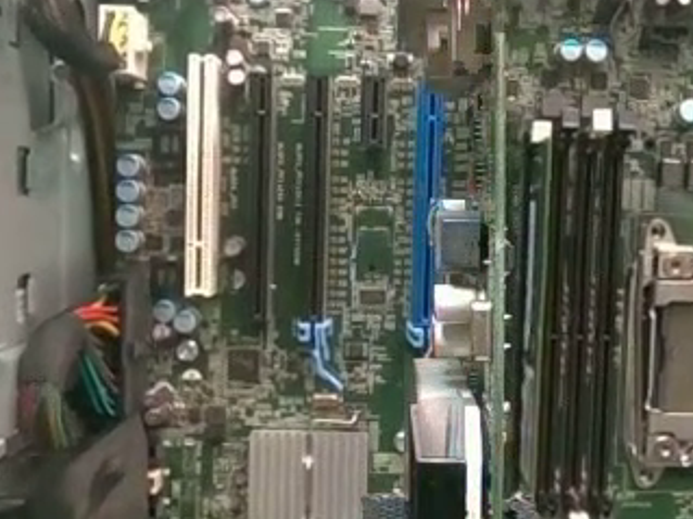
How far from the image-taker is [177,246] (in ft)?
1.059

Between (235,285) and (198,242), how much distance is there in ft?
0.076

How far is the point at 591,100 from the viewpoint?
1.013ft

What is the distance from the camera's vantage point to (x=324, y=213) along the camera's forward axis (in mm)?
319

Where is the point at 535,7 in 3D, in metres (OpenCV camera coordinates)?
(0.070, -0.093, 0.312)

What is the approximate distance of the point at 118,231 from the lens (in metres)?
0.321

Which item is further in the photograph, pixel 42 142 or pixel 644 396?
pixel 644 396

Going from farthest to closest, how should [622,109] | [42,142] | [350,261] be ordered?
[350,261], [622,109], [42,142]

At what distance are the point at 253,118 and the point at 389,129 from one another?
50 millimetres

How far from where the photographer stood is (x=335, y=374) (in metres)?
0.323

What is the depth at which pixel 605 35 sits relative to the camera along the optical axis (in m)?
0.311

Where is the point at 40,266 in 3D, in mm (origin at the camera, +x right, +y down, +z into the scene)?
(-97, 2, 279)

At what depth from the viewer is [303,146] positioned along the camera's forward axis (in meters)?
0.318

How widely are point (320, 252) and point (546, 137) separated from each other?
0.092 metres

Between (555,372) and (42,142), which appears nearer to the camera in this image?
(42,142)

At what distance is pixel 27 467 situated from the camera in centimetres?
23.8

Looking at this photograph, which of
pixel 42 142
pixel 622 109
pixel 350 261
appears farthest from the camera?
pixel 350 261

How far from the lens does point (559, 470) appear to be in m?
0.318

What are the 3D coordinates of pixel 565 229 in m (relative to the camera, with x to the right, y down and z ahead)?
(0.082, -0.011, 0.315)

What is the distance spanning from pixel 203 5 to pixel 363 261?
0.364ft

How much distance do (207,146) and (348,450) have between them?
12.3 cm

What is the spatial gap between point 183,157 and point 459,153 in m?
0.102
